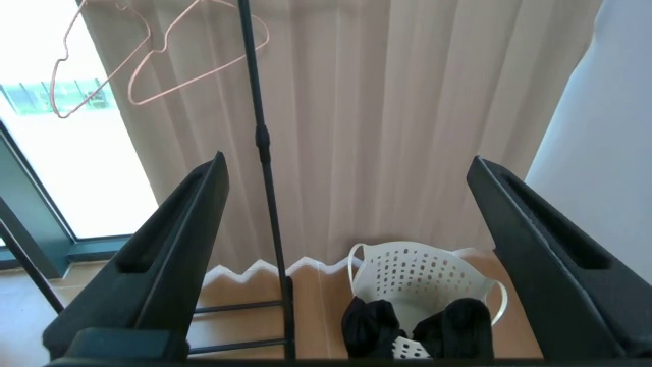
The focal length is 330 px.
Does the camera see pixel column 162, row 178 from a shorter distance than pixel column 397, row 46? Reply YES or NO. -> NO.
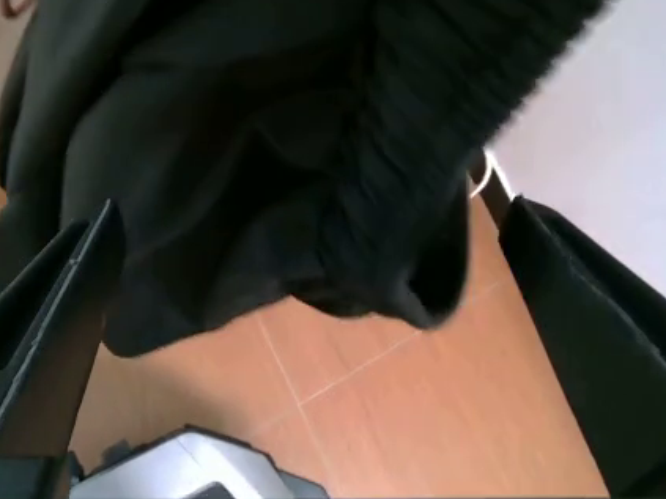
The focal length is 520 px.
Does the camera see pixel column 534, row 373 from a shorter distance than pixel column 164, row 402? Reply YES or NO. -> NO.
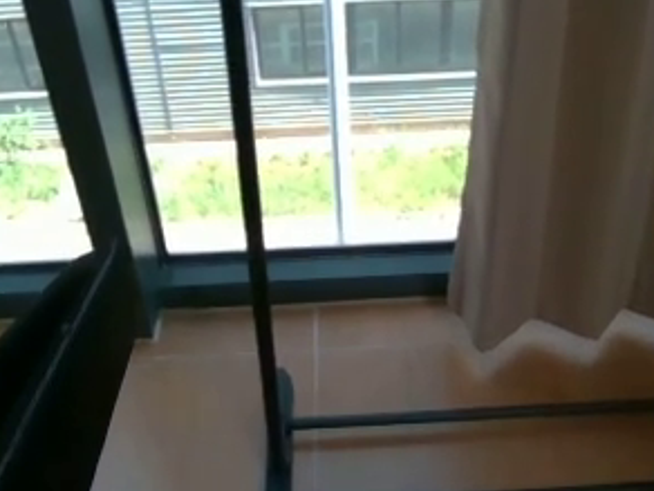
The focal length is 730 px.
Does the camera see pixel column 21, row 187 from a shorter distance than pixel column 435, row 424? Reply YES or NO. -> NO.
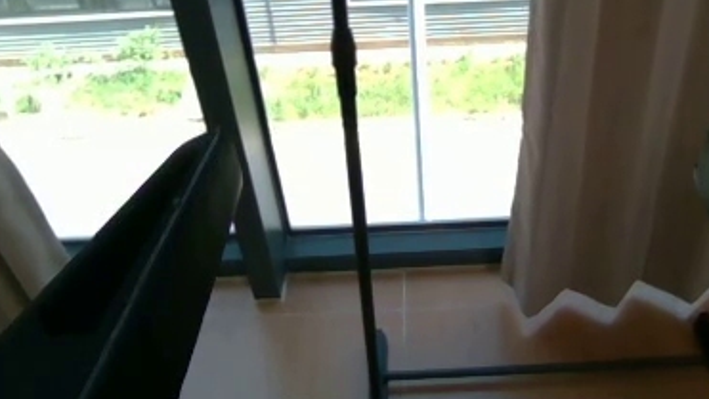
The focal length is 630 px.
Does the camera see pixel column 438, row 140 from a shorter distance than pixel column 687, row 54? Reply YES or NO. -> NO.
